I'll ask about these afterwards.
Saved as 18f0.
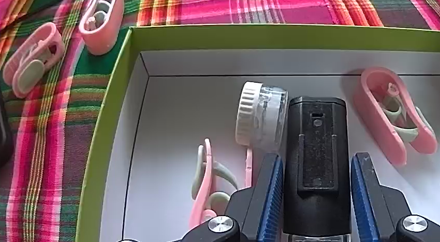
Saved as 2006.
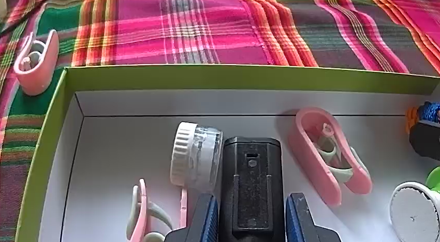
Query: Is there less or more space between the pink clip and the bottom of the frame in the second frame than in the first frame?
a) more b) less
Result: b
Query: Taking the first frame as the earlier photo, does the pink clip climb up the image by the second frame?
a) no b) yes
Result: a
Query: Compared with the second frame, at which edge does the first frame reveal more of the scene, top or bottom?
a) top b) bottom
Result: b
